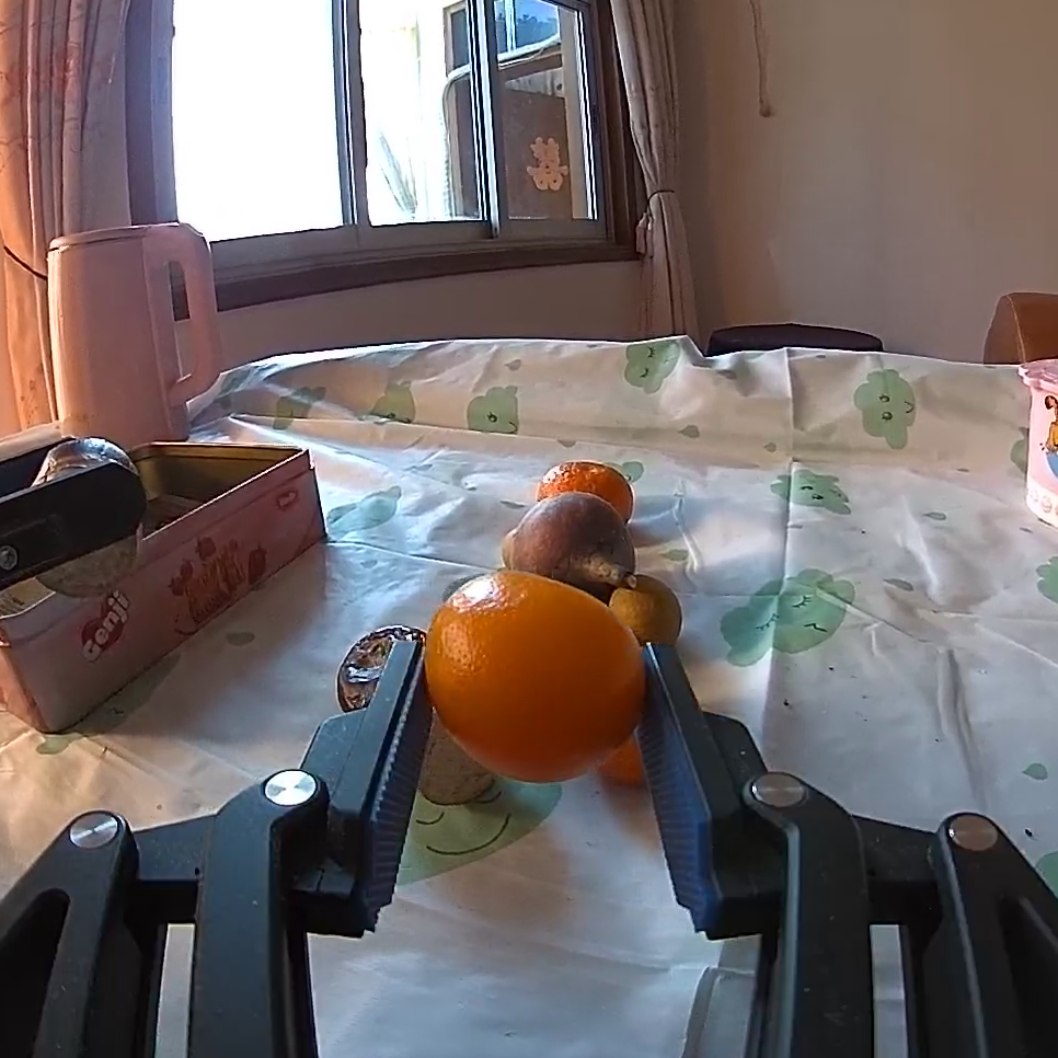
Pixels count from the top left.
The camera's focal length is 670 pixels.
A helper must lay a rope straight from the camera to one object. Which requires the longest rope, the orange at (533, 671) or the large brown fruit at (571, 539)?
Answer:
the large brown fruit
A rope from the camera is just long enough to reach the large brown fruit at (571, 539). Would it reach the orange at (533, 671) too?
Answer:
yes
